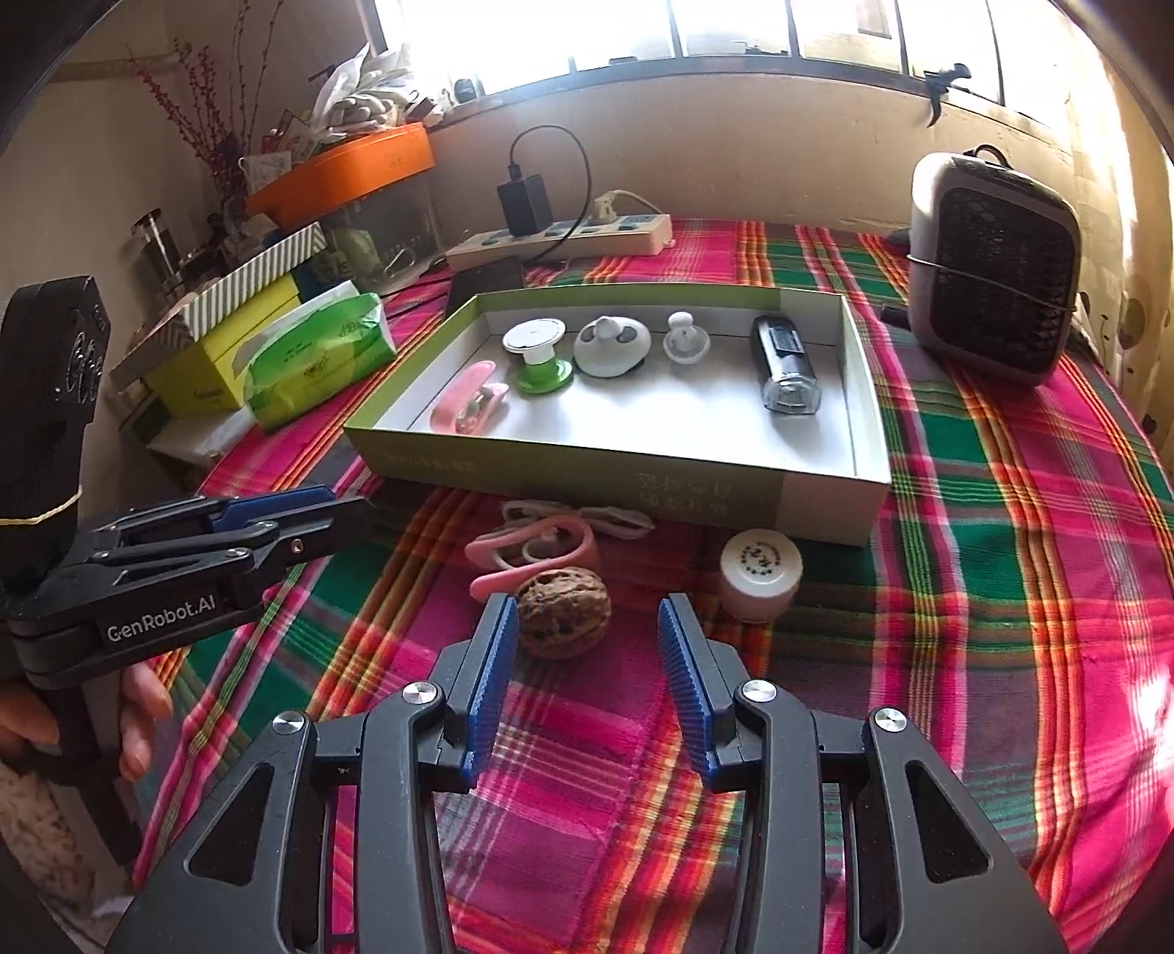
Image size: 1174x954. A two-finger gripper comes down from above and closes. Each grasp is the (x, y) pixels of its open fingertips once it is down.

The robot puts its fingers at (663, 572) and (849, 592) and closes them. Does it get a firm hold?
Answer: Yes

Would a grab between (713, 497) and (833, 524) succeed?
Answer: No

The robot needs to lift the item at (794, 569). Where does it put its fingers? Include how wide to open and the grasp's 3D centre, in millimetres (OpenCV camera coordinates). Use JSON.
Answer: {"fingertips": [[689, 571], [824, 600]], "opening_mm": 48, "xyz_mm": [58, 32, 142]}

